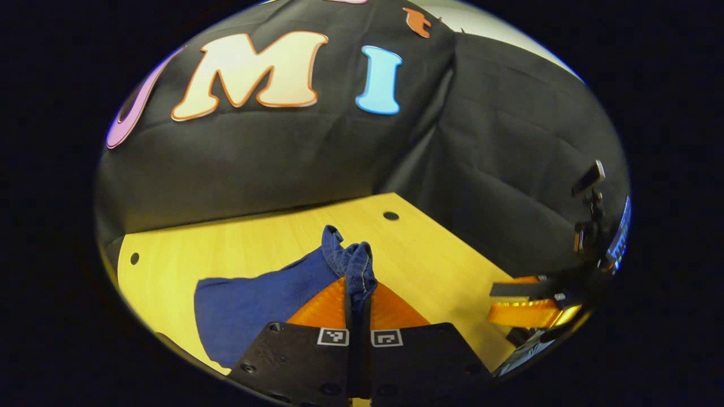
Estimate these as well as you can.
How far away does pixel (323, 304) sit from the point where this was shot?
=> Approx. 96 millimeters
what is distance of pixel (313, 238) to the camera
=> Approx. 423 millimeters
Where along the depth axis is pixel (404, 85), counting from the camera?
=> Approx. 444 millimeters
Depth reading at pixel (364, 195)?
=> Approx. 626 millimeters
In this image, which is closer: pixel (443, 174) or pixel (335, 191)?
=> Pixel (335, 191)
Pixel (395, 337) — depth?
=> Approx. 61 millimeters
